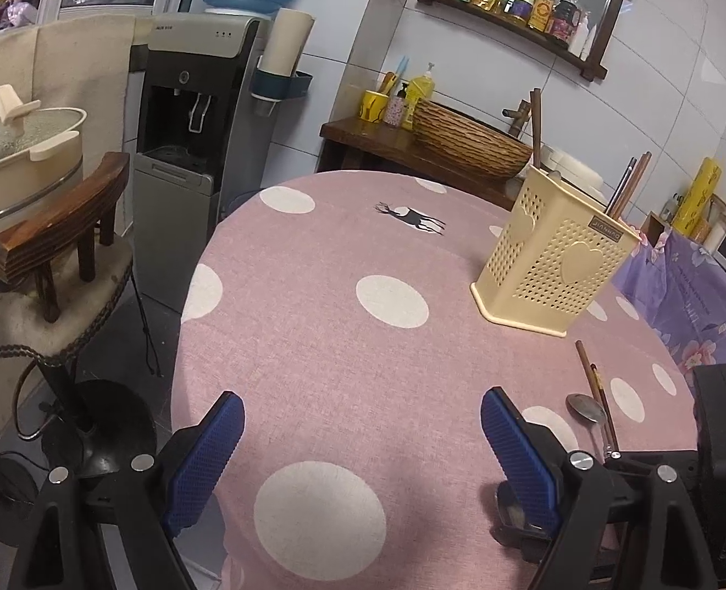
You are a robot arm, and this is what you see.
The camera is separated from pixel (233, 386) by 7.4 inches.
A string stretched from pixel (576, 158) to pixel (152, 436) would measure 65.8 inches.
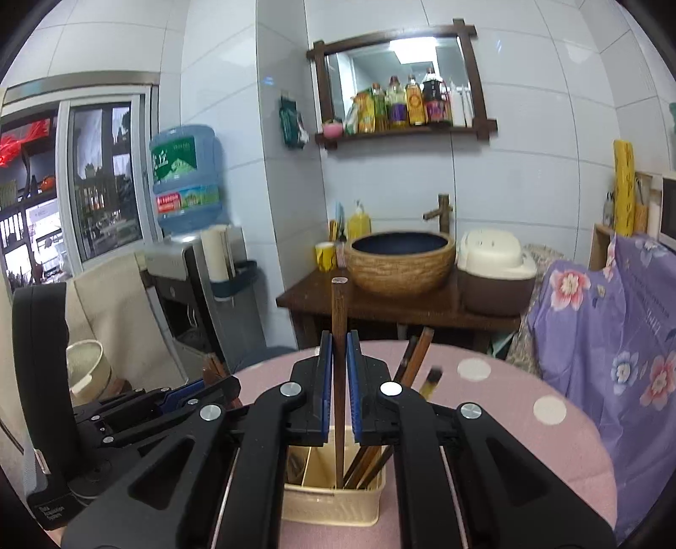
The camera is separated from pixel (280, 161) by 33.9 inches.
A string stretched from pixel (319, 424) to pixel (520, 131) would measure 45.3 inches.
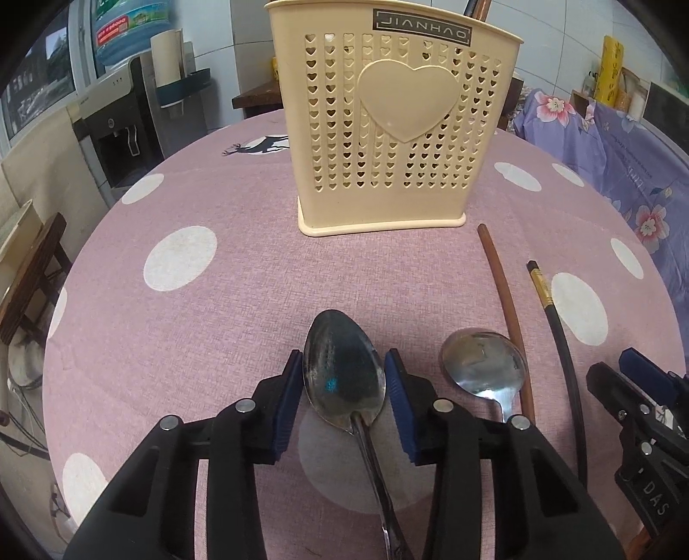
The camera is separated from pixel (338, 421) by 4.1 inches.
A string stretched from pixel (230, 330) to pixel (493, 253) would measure 7.2 inches.
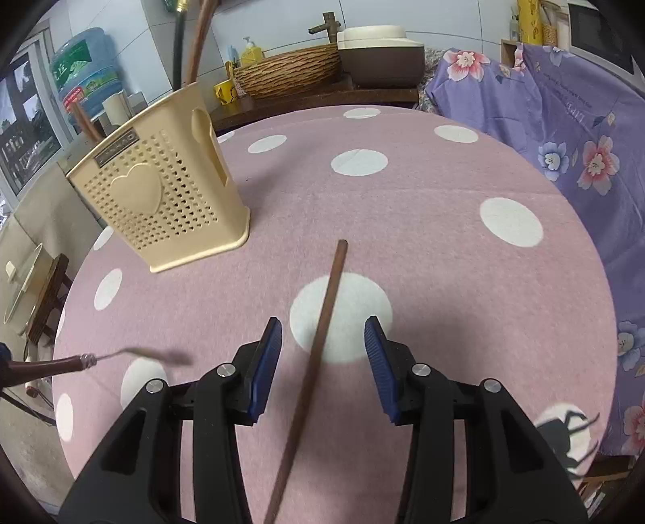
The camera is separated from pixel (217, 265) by 8.7 inches.
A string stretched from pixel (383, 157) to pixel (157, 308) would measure 12.1 inches.
